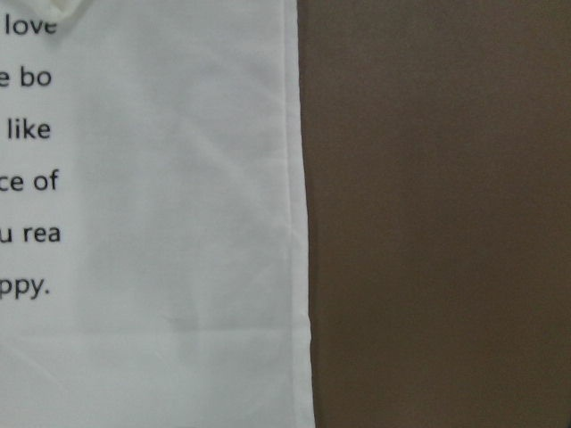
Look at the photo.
If you measured straight from the spot at pixel 153,348 to the spot at pixel 390,267 with a ruler, what would you get?
Answer:
10.5 cm.
Work out how far the spot at pixel 236,148 is from the camera's viewpoint.
Answer:
17.2 cm.
How far away from the viewer does the spot at pixel 386,374 sit?
Answer:
17.2 cm.
Compute the depth of the spot at pixel 80,382 in camera coordinates.
Answer:
17.7 cm.
Give the 3D distance separating the spot at pixel 510,292 and the spot at pixel 236,148.
Answer:
12.7 cm.
How far is the spot at pixel 153,348 from where the picture was taken?
Answer:
17.5 cm.
Next, the distance between the spot at pixel 386,374 and the spot at pixel 503,152.
Answer:
10.4 cm.
How far off is the spot at pixel 510,292 from whoever took this picture?
Answer:
16.9 cm.
